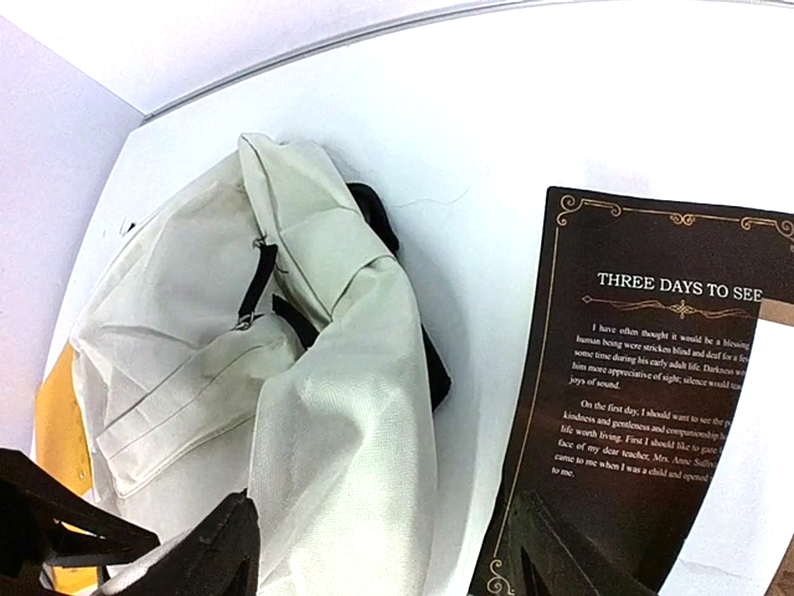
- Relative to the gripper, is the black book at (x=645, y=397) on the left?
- no
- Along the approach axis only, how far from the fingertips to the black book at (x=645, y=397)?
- 6.5 cm
